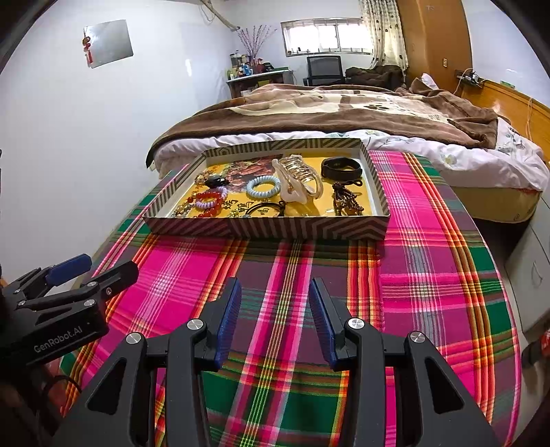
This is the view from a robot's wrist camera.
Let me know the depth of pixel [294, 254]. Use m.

roughly 0.221 m

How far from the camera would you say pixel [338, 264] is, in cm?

roughly 20.2 cm

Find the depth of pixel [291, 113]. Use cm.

roughly 84.6 cm

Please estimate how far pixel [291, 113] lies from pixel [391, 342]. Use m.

roughly 0.968 m

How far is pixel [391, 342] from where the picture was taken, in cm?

roughly 6.8 cm

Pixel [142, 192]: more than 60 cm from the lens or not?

yes

